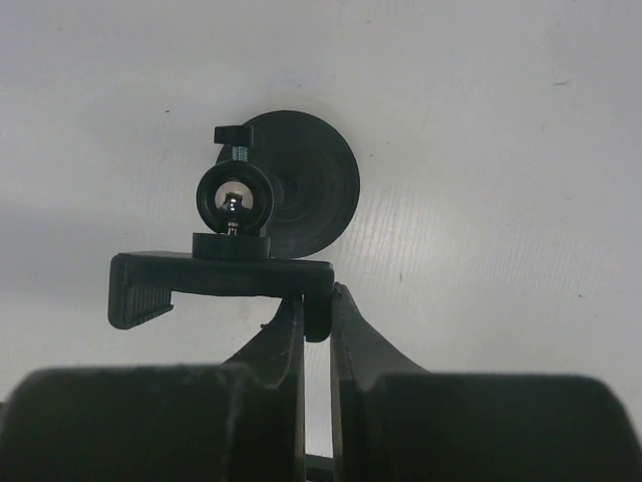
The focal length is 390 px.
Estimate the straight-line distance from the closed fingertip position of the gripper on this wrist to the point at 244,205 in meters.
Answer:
0.043

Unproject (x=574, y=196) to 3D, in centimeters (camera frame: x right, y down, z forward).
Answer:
(20.8, -4.1, 32.0)

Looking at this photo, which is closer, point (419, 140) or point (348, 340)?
point (348, 340)

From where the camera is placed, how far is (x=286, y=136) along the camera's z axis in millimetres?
294

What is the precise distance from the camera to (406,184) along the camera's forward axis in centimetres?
31.5

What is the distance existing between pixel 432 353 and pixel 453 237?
100 mm

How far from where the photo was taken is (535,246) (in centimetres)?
32.3

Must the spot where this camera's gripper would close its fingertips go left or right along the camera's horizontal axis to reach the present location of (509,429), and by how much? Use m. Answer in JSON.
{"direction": "right", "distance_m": 0.016}

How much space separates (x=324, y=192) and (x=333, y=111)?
0.216 ft

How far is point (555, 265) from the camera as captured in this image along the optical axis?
1.068 ft

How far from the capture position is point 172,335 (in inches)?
12.73

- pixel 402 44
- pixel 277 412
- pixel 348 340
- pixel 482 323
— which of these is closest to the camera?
pixel 277 412

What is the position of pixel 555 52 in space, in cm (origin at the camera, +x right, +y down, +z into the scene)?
(18.5, -15.3, 30.7)

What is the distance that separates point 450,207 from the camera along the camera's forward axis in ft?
1.043

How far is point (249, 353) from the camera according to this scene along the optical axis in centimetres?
8.4

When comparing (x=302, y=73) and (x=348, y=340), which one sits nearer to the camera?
(x=348, y=340)

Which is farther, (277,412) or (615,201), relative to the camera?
(615,201)

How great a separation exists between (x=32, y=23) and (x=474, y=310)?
0.414 meters

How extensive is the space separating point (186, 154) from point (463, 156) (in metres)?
0.221

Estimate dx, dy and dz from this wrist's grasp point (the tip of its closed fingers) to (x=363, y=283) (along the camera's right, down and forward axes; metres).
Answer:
(0.036, 0.013, 0.174)

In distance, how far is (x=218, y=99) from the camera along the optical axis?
0.996 feet

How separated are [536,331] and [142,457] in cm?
36.5

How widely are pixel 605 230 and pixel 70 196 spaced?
437 mm

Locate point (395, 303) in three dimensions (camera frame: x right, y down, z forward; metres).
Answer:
(0.061, 0.048, 0.326)

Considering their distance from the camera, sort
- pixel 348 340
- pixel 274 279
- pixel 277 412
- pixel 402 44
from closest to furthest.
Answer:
1. pixel 277 412
2. pixel 348 340
3. pixel 274 279
4. pixel 402 44

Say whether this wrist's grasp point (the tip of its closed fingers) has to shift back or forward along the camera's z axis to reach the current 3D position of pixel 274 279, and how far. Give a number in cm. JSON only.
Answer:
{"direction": "back", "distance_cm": 2.5}

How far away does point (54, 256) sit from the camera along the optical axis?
0.313 metres
